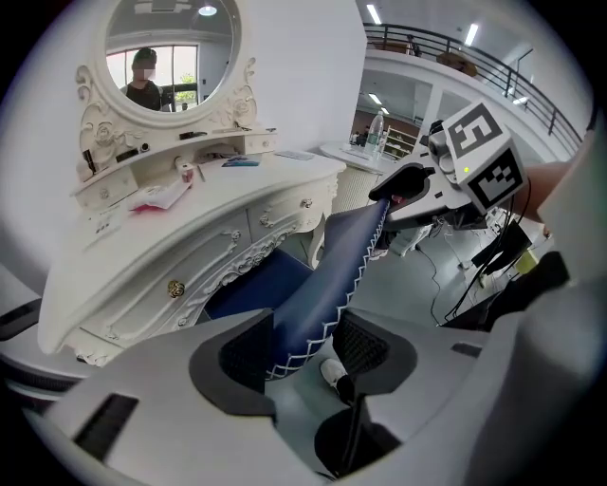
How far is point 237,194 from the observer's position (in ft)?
0.865

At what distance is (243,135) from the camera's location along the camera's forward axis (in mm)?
429

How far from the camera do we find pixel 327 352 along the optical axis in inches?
26.82

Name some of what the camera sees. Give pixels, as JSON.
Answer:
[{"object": "round mirror", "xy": [172, 48]}]

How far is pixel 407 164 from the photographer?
0.531 feet

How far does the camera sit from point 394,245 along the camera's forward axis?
53.93 inches

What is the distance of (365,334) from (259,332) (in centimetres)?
5.7

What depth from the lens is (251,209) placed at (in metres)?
0.306

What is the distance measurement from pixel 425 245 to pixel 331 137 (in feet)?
5.411

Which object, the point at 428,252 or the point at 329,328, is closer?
the point at 329,328

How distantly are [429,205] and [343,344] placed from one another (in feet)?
0.527

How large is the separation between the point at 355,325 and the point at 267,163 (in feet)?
1.566

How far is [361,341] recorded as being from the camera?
2.51 inches

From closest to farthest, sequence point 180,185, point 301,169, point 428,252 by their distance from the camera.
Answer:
point 180,185, point 301,169, point 428,252

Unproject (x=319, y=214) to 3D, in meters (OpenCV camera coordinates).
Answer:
(0.067, -0.111, 0.582)

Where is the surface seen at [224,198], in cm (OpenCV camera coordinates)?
(-14.9, -8.0, 24.6)

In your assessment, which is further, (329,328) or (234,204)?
(234,204)

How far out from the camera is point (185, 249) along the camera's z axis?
0.652 ft
